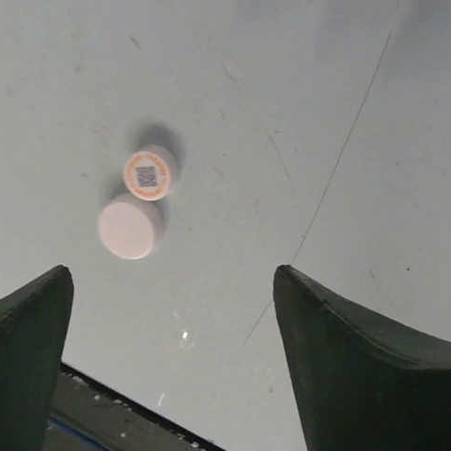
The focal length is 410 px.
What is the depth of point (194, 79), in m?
0.211
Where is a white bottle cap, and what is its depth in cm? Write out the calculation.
Position in the image: (151, 168)
Edges: (132, 193), (171, 153)
Size in the image = √((171 - 132)² + (193 - 153)²) = 56 px
True size ≈ 3.2 cm
Depth = focal length · true size / size in the image = 410 · 3.2 / 56 = 23.4 cm
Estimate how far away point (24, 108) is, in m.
0.252
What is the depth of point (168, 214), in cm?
24.4
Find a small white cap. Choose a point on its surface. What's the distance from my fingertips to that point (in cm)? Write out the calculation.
Where the fingertips would meet: at (171, 274), depth ≈ 14.9 cm
Small white cap: at (130, 218), depth ≈ 24.1 cm
Forward = object depth - fingertip depth = 24.1 - 14.9 = 9.2 cm
Right of the fingertips ≈ -2.5 cm
Down from the fingertips ≈ -2.2 cm
Straight-line distance = √(forward² + right² + down²) = √(9.2² + (-2.5)² + (-2.2)²) = 9.8 cm
